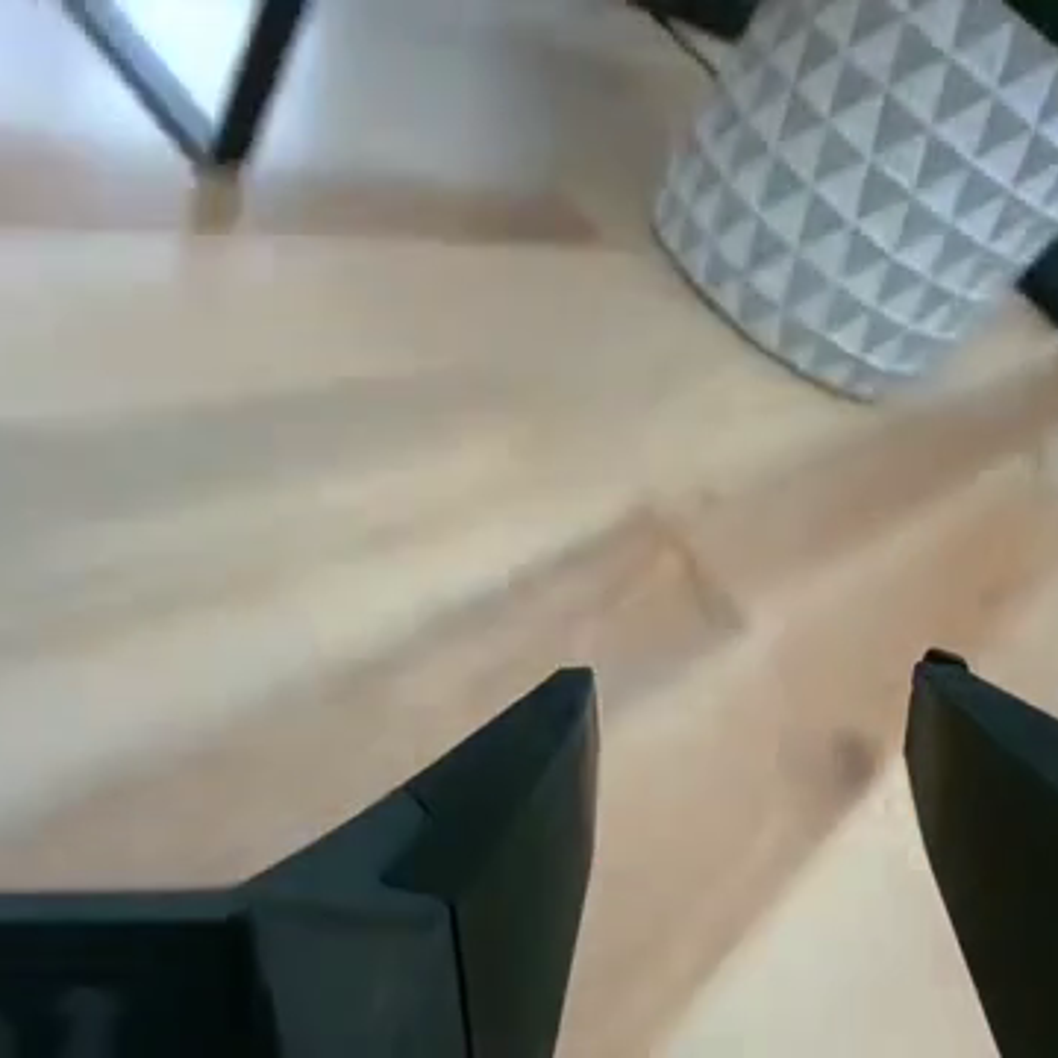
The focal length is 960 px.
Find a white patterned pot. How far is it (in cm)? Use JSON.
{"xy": [906, 142], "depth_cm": 29.0}
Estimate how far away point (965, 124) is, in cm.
28.4
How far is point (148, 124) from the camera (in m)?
0.225
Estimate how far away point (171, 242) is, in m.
0.200
